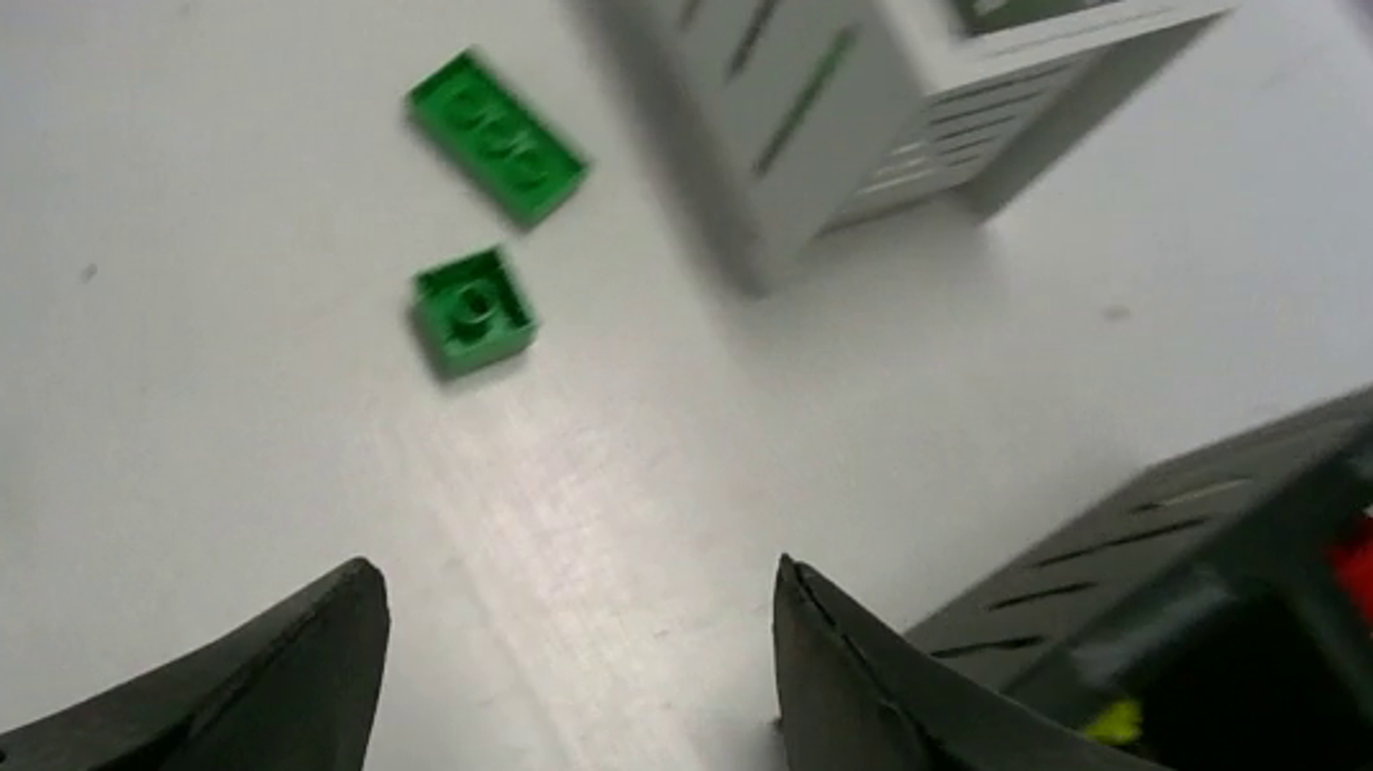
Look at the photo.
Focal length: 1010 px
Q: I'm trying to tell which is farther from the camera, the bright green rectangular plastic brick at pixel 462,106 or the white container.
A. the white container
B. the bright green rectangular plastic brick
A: B. the bright green rectangular plastic brick
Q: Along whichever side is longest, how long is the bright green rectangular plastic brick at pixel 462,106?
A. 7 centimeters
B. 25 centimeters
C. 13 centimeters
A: A. 7 centimeters
